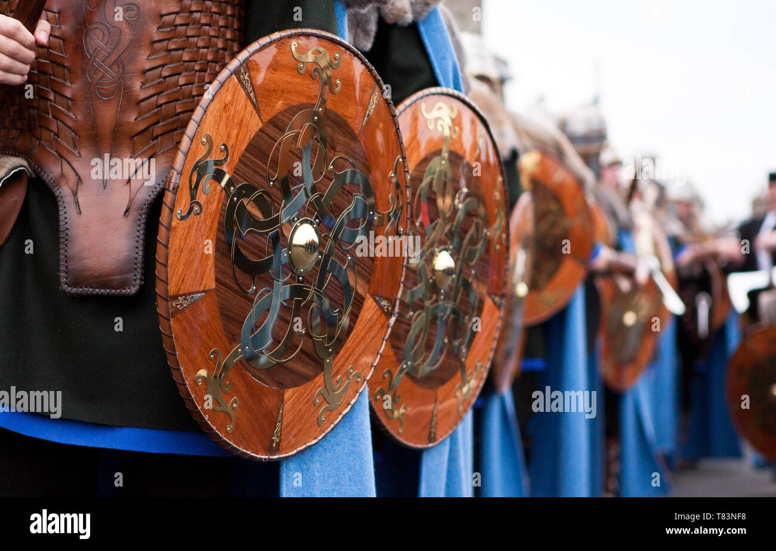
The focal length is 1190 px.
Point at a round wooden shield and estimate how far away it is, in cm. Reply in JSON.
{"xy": [281, 245], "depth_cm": 192.5}
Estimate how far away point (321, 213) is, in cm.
199.8
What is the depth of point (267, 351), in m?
1.91
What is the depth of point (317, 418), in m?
2.00
